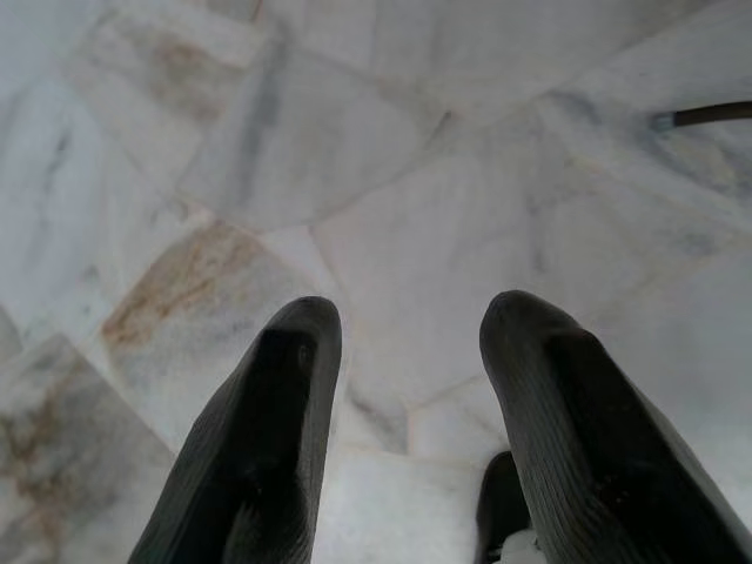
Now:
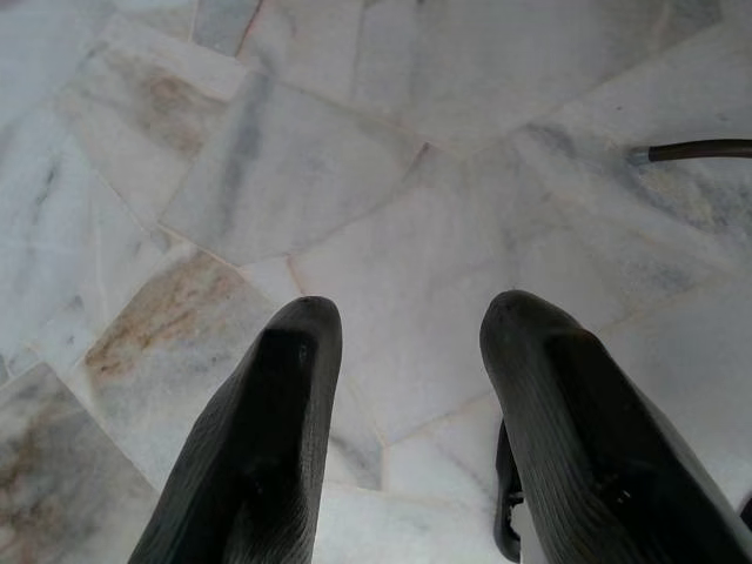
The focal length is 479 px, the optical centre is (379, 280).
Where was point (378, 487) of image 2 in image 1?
[405, 451]
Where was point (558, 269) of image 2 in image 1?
[583, 234]
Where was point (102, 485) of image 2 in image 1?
[123, 454]
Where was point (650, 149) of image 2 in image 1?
[674, 114]
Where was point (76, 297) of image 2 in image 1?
[92, 267]
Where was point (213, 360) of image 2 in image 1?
[233, 328]
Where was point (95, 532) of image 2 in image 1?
[117, 501]
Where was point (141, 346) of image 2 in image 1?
[159, 315]
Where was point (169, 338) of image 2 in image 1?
[189, 307]
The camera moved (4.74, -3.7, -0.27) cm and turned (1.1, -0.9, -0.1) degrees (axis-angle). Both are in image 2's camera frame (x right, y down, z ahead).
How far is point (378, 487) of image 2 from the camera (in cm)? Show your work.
Same point in image 1: (405, 451)
Lens distortion: small
Without the rotation = (405, 451) rotated by (-1.1, 0.9, 0.1) degrees = (412, 462)
Shift in x = 412 - 378 = 34 px
Pixels from centre = 412 - 379 = 33 px
Depth = (focal length · move right - pixels from centre · move ahead) / shift = (479 · 4.74 - 33 · (-0.27)) / 34 = (2270.46 - (-8.91)) / 34 = 2279.37 / 34 = 67.0 cm
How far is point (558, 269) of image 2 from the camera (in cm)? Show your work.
Same point in image 1: (583, 234)
Lens distortion: small
Without the rotation = (583, 234) rotated by (-1.1, 0.9, 0.1) degrees = (592, 243)
Shift in x = 592 - 558 = 34 px
Pixels from centre = 592 - 379 = 213 px
Depth = (focal length · move right - pixels from centre · move ahead) / shift = (479 · 4.74 - 213 · (-0.27)) / 34 = (2270.46 - (-57.51)) / 34 = 2327.97 / 34 = 68.5 cm
